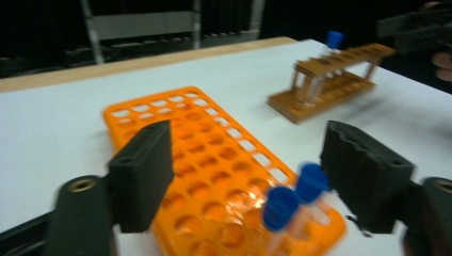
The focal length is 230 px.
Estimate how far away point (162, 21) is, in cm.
172.6
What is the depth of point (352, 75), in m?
0.483
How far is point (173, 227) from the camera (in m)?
0.160
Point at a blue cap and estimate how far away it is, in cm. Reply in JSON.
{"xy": [281, 204], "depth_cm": 10.6}
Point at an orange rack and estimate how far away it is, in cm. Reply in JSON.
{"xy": [206, 224], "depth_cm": 16.4}
